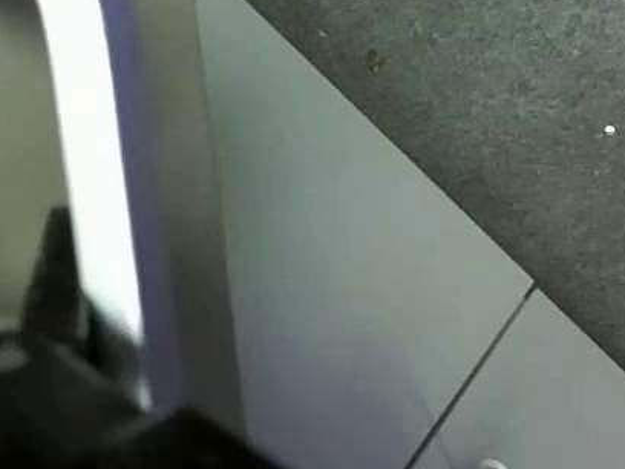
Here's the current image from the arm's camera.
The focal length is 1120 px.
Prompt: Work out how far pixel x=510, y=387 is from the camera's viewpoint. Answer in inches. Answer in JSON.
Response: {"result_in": 34.9}

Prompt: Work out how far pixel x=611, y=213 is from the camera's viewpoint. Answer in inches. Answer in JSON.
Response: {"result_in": 47.6}

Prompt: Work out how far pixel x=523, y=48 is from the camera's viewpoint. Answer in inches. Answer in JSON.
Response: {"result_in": 47.7}

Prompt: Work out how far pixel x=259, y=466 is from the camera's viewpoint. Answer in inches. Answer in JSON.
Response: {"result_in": 3.7}

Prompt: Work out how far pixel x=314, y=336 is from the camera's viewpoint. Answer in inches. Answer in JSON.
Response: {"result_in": 28.4}

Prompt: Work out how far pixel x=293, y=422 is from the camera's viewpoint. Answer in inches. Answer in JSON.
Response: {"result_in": 24.7}

